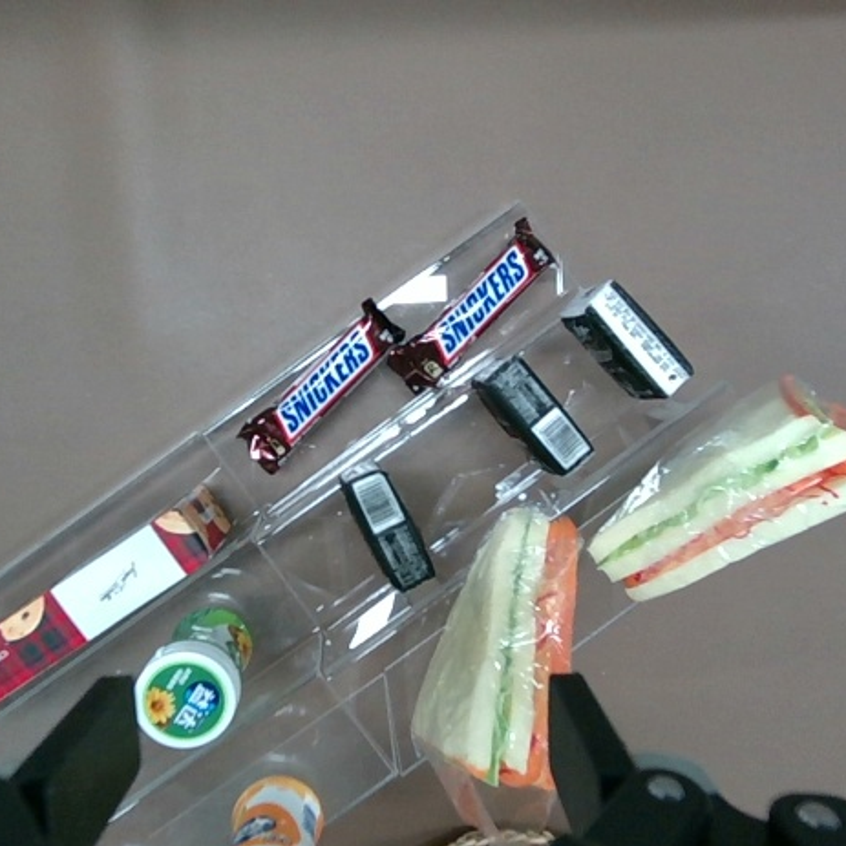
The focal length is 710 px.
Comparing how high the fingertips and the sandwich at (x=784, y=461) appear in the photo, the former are lower.
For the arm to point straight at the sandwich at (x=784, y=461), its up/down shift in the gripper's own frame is 2.2 cm up.
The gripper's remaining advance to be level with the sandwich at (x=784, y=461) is 16.7 cm.
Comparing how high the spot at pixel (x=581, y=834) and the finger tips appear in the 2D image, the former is lower.
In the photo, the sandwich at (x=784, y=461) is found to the right of the gripper.
